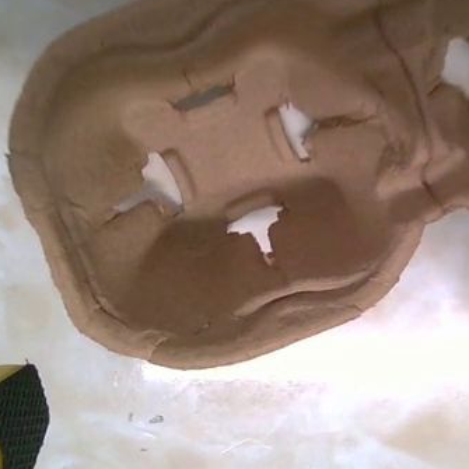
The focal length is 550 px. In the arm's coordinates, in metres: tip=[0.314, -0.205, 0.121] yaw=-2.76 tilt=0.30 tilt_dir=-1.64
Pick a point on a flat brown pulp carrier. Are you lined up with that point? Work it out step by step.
Flat brown pulp carrier: at (221, 221)
Going straight down, the gripper lands at: (282, 265)
Gap right in the image ~ -0.019 m
Gap up in the image ~ 0.007 m
Image right, in the arm's axes = (cos(yaw), sin(yaw)) = (cos(-2.76), sin(-2.76)) = (-0.928, -0.372)
Image up, in the arm's axes = (-sin(yaw), cos(yaw)) = (0.372, -0.928)
Move = gap right * image right + gap up * image up = -0.019 * (-0.928, -0.372) + 0.007 * (0.372, -0.928) = (0.020, 0.001) m
New position = tip + move = (0.314, -0.205) + (0.020, 0.001) = (0.334, -0.204) m
Distance to move = sqrt(0.020**2 + 0.001**2) = 0.02002 m
Lined up (within 0.02 m)? 0.02002 >= 0.02, so no
